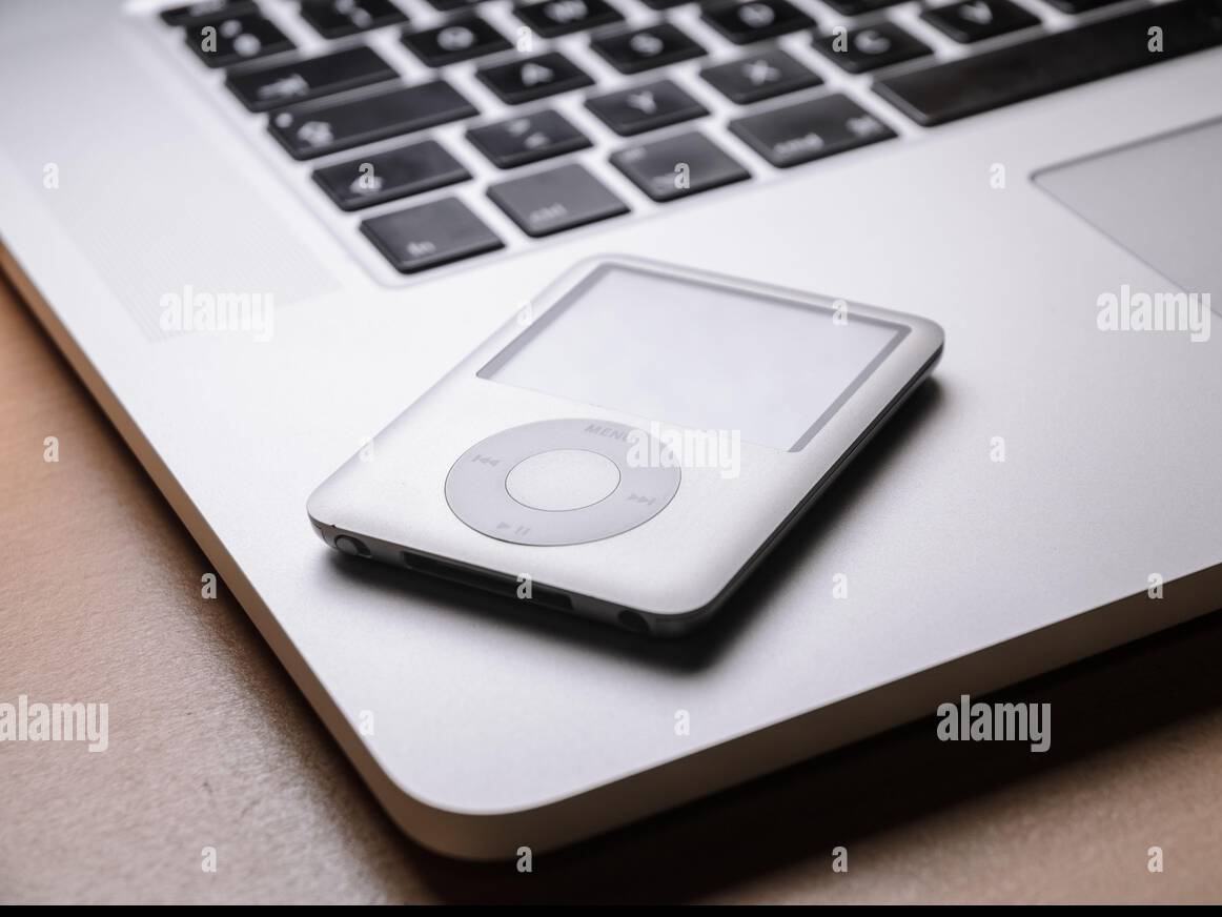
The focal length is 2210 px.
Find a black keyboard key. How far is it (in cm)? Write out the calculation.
Pixel: (368, 119)
Edges: (275, 136), (466, 100)
Apparent span = sqrt((466 - 275)^2 + (136 - 100)^2) = 194 px
Actual span: about 2.7 cm
Depth = focal length * actual span / apparent span = 2210 * 2.7 / 194 = 30.8 cm
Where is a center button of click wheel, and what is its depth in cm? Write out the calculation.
Pixel: (562, 480)
Edges: (504, 484), (620, 474)
Apparent span = sqrt((620 - 504)^2 + (484 - 474)^2) = 116 px
Actual span: about 1.3 cm
Depth = focal length * actual span / apparent span = 2210 * 1.3 / 116 = 24.8 cm
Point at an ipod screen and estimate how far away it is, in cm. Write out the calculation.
Pixel: (696, 355)
Edges: (487, 364), (873, 368)
Apparent span = sqrt((873 - 487)^2 + (368 - 364)^2) = 386 px
Actual span: about 4.5 cm
Depth = focal length * actual span / apparent span = 2210 * 4.5 / 386 = 25.8 cm
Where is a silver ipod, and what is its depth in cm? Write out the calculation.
Pixel: (630, 442)
Edges: (324, 539), (942, 343)
Apparent span = sqrt((942 - 324)^2 + (539 - 343)^2) = 648 px
Actual span: about 7.1 cm
Depth = focal length * actual span / apparent span = 2210 * 7.1 / 648 = 24.2 cm
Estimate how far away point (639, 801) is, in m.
0.215
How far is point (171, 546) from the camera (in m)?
0.255
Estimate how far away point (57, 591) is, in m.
0.248
